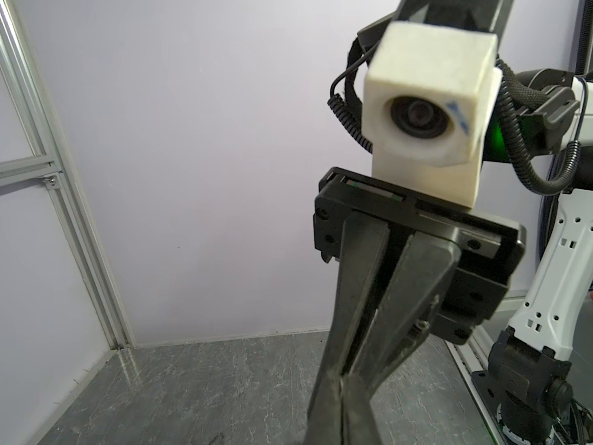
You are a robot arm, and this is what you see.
* **the spot at (x=451, y=253) observed depth:** 12 centimetres
* **the spot at (x=294, y=403) observed depth:** 52 centimetres
* **the spot at (x=508, y=383) observed depth:** 36 centimetres
* **the spot at (x=352, y=231) observed depth:** 13 centimetres
* **the spot at (x=477, y=317) observed depth:** 13 centimetres
* **the spot at (x=259, y=359) observed depth:** 63 centimetres
* **camera depth of the spot at (x=90, y=433):** 55 centimetres
* **measured distance the spot at (x=451, y=253) to the spot at (x=352, y=231):** 4 centimetres
